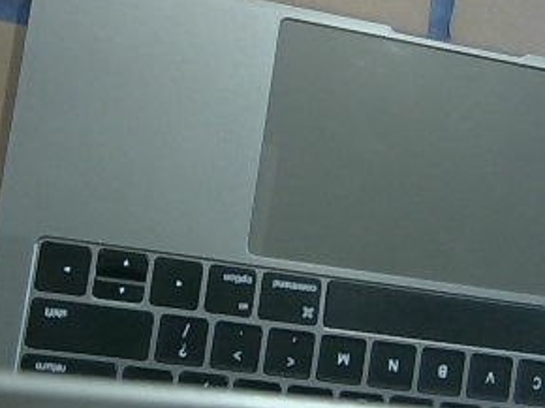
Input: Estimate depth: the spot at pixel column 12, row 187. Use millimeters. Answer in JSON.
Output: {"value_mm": 287}
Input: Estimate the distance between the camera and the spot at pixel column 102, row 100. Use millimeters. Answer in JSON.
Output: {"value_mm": 294}
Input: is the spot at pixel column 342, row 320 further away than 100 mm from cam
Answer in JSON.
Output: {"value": true}
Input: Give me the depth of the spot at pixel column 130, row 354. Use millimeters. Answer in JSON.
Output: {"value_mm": 294}
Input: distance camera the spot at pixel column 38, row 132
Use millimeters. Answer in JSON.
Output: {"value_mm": 289}
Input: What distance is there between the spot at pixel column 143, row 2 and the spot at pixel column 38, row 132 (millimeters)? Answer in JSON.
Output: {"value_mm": 57}
